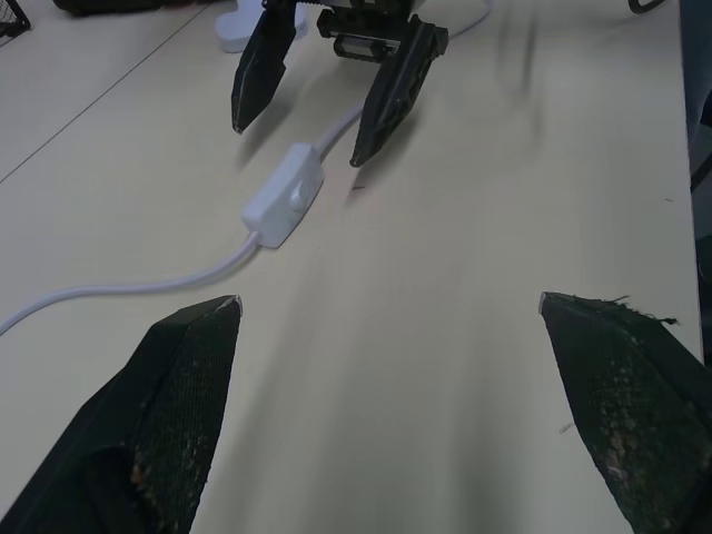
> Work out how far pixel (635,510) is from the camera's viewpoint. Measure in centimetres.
6.9 cm
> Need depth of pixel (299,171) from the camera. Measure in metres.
0.226 m
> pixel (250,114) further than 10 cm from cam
Yes
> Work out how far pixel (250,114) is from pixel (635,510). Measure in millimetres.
238 mm
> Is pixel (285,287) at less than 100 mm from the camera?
No
